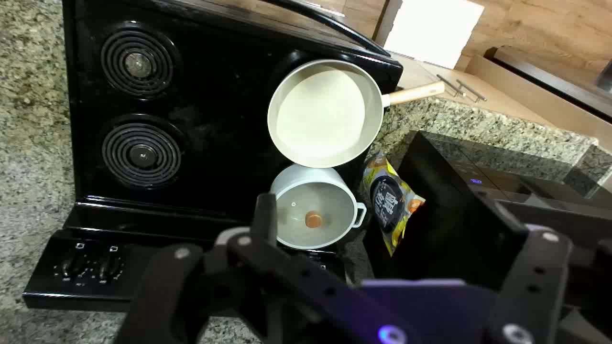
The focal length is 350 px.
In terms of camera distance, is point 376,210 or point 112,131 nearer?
point 112,131

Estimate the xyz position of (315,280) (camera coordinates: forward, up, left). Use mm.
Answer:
(89, -27, -2)

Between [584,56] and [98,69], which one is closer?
[98,69]

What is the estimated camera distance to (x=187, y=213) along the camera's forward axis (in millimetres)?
830

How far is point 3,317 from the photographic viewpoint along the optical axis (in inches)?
29.05

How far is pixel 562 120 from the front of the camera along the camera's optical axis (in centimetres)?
124.6

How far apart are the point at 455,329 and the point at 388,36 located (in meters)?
1.380

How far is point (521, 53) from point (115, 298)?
1.748m

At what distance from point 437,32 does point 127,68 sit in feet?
3.754

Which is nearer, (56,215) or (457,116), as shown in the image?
(56,215)

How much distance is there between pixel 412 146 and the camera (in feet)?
3.337

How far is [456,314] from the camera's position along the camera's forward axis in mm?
86

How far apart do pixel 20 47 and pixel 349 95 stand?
59.8 cm

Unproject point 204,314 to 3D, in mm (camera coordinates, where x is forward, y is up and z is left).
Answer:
(111, -45, 33)

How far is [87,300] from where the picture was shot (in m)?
0.661

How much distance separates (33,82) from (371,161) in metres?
0.790

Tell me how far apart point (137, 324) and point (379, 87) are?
28.17 inches

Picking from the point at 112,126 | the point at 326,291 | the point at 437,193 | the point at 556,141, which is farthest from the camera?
the point at 556,141

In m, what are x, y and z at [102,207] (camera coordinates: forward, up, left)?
(0.777, -0.077, 0.456)

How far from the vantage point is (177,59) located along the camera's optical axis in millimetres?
622

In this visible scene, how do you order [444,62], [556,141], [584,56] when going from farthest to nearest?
1. [584,56]
2. [444,62]
3. [556,141]

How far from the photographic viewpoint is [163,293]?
0.295ft

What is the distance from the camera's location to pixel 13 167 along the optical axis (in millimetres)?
725
